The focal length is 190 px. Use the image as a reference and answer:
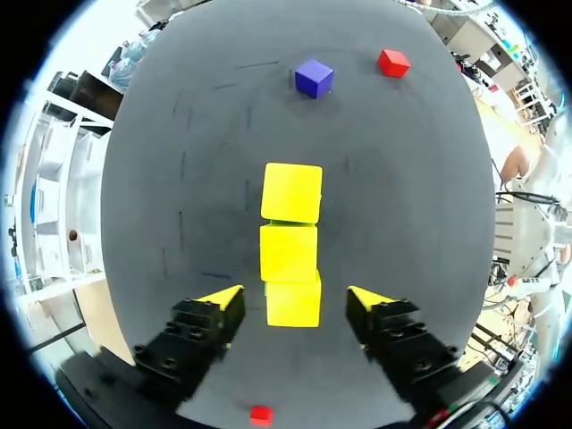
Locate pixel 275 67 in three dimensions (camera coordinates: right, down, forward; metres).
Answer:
(-0.024, -0.196, 0.185)

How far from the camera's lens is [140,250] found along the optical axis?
19.3 cm

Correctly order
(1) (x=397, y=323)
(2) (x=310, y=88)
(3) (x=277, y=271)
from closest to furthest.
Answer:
(1) (x=397, y=323) < (3) (x=277, y=271) < (2) (x=310, y=88)

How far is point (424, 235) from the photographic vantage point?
7.07 inches

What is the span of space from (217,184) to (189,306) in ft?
0.481

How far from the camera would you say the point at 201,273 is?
19.0cm

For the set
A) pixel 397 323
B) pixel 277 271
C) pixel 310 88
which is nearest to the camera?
pixel 397 323

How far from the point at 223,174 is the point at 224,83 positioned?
13.1 cm

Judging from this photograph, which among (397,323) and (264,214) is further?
(264,214)

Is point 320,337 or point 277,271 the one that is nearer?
point 277,271

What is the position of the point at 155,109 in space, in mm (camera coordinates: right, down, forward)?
(-214, -167, 192)

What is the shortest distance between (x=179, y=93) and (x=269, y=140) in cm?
17.4

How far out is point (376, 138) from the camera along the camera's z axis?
181 millimetres

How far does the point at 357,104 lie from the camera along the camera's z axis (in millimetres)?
181

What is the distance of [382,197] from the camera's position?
0.182 m

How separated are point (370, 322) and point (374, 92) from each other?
24.0cm

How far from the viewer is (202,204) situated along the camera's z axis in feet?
0.621

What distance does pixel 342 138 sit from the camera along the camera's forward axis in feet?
0.599

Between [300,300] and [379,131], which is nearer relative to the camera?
[300,300]

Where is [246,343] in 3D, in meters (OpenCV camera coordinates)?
(-0.059, 0.153, 0.188)

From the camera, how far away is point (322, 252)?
18.5 centimetres

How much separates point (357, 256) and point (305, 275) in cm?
10.5

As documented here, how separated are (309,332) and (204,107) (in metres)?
0.302
